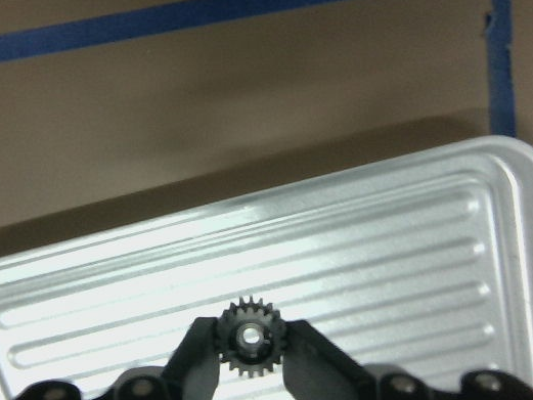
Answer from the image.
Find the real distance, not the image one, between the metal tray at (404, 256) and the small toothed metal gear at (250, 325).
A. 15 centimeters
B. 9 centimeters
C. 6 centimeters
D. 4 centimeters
B. 9 centimeters
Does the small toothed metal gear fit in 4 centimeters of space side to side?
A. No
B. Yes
B. Yes
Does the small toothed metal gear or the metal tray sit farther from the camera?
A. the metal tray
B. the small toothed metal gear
A. the metal tray
